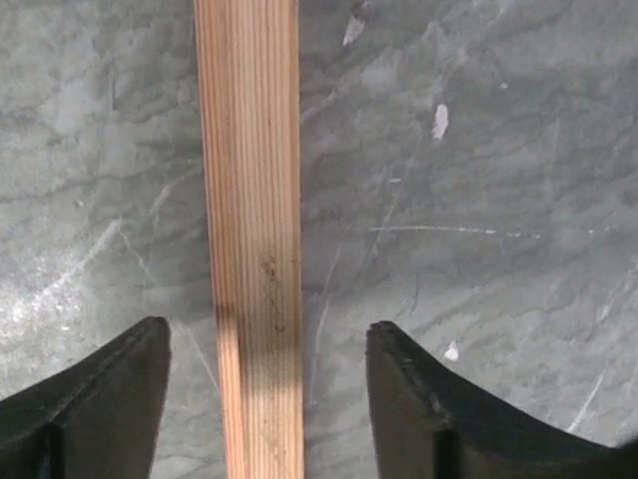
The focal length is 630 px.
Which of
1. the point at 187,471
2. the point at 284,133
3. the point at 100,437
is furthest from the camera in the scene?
the point at 187,471

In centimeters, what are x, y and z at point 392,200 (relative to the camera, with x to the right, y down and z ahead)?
(1.9, -1.0, 16.3)

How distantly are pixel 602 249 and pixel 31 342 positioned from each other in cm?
15.8

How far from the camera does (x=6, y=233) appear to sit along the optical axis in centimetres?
14.8

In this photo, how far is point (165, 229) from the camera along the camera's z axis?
0.155 meters

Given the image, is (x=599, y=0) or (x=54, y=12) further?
(x=599, y=0)

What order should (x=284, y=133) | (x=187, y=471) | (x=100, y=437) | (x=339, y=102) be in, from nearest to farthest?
(x=100, y=437), (x=284, y=133), (x=339, y=102), (x=187, y=471)

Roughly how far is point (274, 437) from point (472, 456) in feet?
0.301

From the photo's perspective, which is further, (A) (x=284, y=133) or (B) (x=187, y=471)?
(B) (x=187, y=471)

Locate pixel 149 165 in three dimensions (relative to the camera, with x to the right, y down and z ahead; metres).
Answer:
(-0.041, -0.018, 0.149)

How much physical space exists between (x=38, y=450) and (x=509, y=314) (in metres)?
0.140

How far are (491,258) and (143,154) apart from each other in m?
0.096

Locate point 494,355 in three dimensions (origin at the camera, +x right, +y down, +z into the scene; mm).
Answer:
(51, 34, 186)

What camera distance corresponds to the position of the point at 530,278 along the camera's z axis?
7.06 inches

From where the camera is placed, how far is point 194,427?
176mm

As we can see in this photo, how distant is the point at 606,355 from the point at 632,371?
0.040 feet

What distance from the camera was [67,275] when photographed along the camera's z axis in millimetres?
154

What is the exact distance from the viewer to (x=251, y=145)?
5.07 inches

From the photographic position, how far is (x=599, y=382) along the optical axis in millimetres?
197

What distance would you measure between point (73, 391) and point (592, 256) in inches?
5.71

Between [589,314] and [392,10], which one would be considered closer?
[392,10]

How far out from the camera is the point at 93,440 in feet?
0.309

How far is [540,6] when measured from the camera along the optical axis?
0.154 meters
